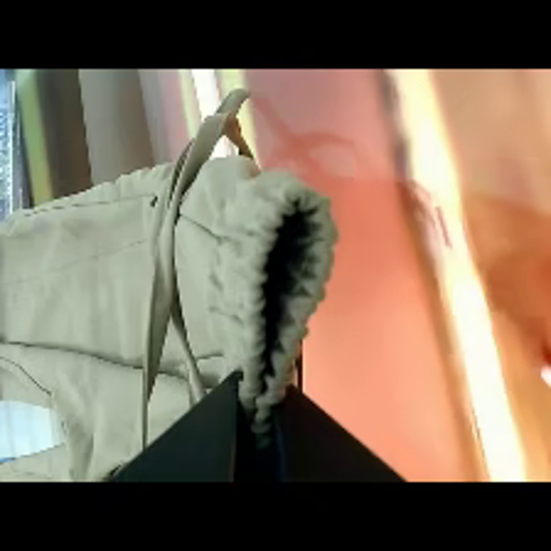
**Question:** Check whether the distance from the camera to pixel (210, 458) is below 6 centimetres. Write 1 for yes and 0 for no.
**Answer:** 0

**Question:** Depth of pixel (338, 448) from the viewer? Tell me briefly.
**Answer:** Its depth is about 11.5 centimetres.

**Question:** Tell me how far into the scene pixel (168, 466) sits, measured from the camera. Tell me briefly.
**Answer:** Around 10.7 centimetres.

